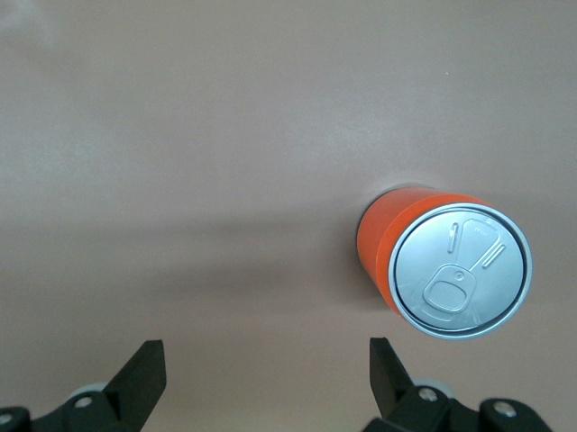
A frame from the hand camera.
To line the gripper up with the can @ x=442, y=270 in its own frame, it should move 18.9 cm to the right and 3.0 cm down.
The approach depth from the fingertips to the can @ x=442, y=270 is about 23.7 cm.
